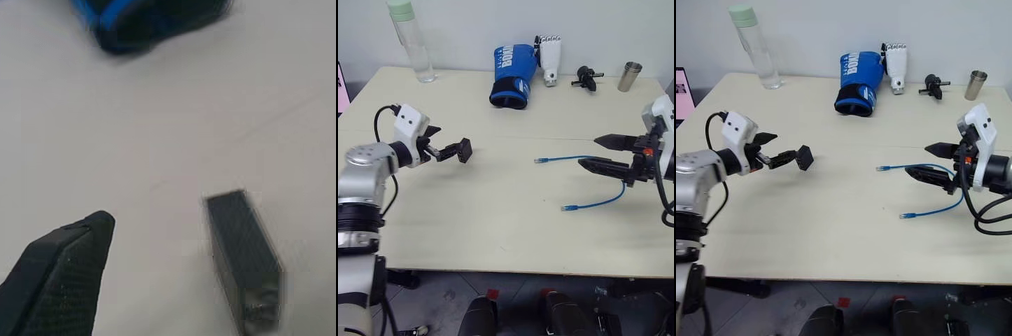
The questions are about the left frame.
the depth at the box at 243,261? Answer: around 15.1 cm
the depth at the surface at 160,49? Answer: around 35.6 cm
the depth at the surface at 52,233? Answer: around 8.6 cm
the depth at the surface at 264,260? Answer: around 14.8 cm
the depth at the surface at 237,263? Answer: around 15.0 cm
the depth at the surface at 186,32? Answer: around 36.8 cm
